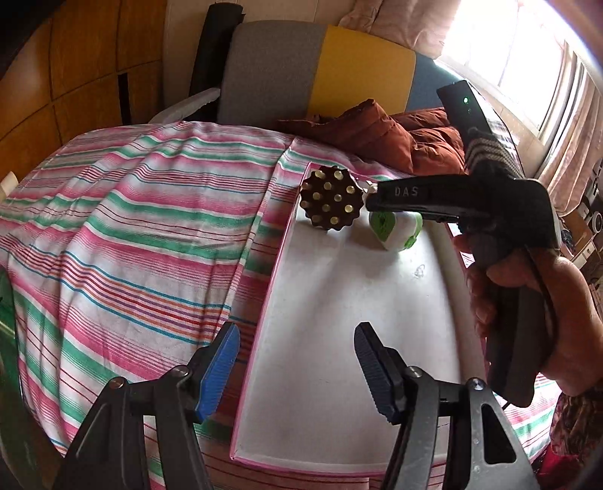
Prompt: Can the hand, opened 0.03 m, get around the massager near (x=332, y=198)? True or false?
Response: False

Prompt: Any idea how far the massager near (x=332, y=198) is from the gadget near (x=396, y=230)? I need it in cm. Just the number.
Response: 6.8

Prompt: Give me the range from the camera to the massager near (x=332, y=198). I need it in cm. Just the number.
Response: 21.1

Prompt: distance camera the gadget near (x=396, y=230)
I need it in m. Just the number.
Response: 0.205

